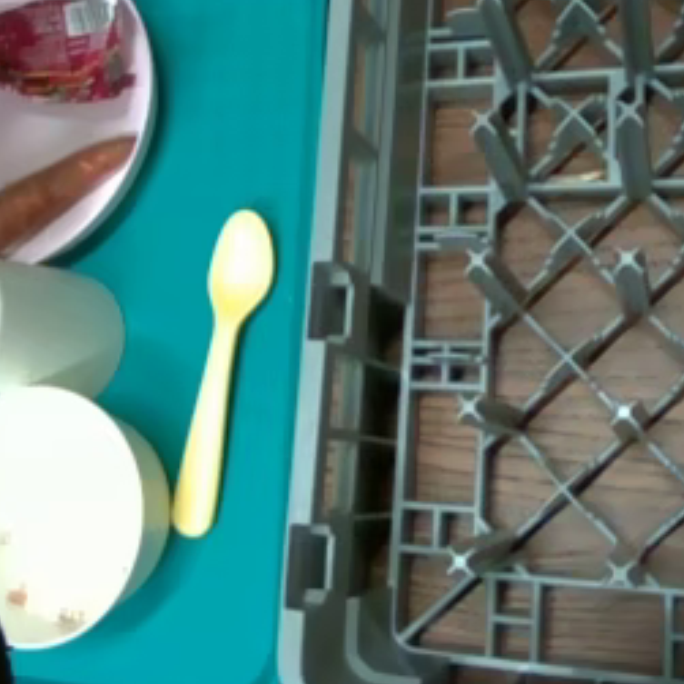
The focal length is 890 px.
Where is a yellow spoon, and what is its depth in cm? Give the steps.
Location: (243, 265)
Edge pixels: (197, 534), (251, 214)
Size in the image = sqrt((251 - 197)^2 + (534 - 214)^2) = 325 px
True size ≈ 15.8 cm
Distance from the camera = focal length * true size / size in the image = 890 * 15.8 / 325 = 43.3 cm
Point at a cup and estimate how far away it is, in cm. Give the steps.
Location: (12, 325)
Edge pixels: (3, 390), (21, 266)
Size in the image = sqrt((21 - 3)^2 + (390 - 266)^2) = 125 px
True size ≈ 5.8 cm
Distance from the camera = focal length * true size / size in the image = 890 * 5.8 / 125 = 41.3 cm
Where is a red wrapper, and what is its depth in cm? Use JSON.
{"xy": [44, 50], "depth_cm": 46.8}
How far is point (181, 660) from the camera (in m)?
0.42
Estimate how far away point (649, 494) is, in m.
0.37
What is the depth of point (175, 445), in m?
0.44
